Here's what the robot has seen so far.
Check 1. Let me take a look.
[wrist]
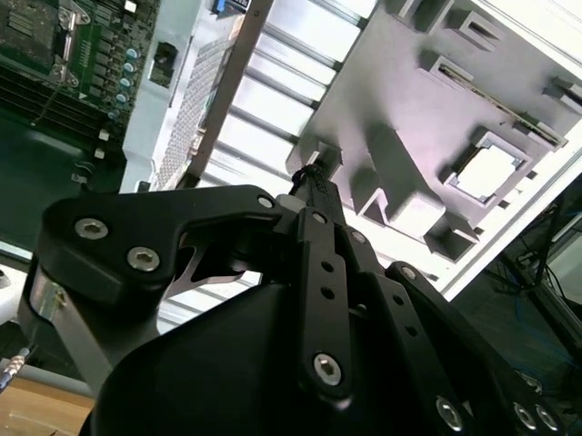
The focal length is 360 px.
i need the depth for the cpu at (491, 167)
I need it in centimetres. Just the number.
34.3
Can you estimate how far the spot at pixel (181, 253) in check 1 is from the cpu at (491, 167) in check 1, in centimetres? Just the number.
33.6
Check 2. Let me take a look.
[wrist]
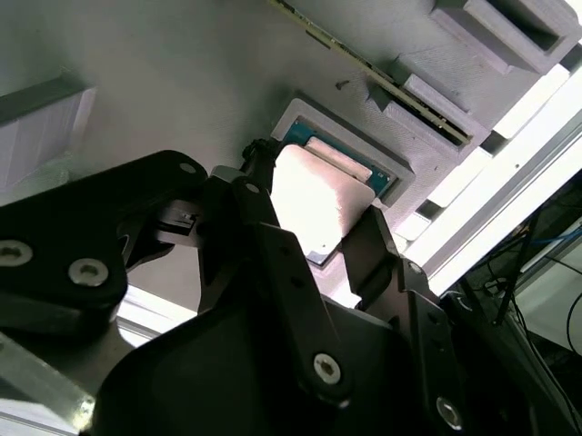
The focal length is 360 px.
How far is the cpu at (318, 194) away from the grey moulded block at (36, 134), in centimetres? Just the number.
10.3
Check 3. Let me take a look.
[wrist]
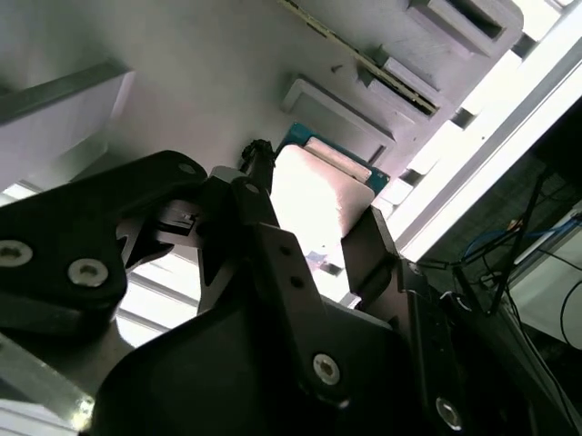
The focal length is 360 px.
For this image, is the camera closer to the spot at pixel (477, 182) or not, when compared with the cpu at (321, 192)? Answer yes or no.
no
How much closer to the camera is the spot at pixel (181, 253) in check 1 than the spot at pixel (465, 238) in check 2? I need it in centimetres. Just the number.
8.2
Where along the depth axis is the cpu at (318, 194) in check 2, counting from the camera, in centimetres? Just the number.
14.6
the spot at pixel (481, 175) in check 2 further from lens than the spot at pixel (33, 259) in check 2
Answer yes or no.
yes
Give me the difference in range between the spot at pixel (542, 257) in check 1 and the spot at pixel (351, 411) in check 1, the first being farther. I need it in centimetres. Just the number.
104.4
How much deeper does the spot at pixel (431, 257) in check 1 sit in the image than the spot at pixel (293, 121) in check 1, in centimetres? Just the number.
8.1
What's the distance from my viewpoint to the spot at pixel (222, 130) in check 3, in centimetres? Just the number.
18.6
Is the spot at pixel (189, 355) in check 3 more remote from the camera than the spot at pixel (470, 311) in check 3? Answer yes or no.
no
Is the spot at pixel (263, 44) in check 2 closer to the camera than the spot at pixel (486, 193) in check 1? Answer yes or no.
yes
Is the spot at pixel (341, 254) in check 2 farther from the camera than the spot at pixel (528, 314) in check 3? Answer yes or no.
no
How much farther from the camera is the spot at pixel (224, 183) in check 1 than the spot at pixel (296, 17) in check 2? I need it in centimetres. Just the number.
27.7
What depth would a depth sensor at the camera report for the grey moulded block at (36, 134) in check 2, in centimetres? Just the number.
12.1
